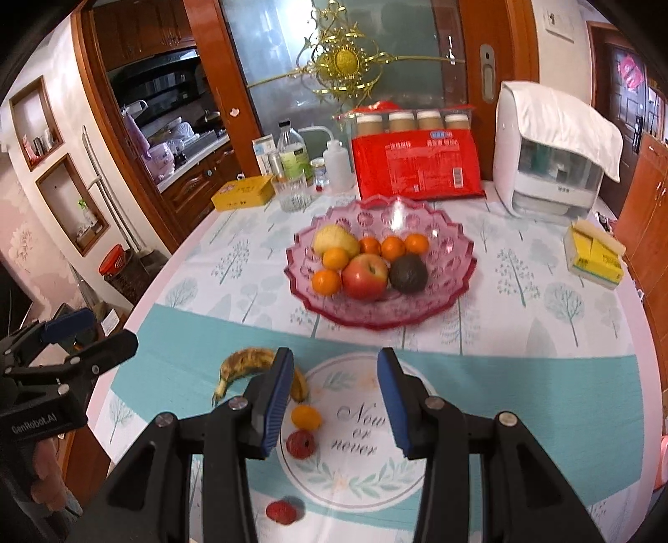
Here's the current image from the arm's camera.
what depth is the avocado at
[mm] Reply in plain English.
It's about 338 mm away.
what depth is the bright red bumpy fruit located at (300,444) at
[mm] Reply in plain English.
It's about 243 mm away.
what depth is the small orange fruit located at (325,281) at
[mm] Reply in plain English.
It's about 342 mm away.
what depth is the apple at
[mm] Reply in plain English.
It's about 344 mm away.
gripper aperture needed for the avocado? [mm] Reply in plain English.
Best guess: 54 mm.
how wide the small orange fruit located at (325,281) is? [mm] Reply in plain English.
I'd put it at 41 mm.
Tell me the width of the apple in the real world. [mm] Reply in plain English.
Just about 64 mm.
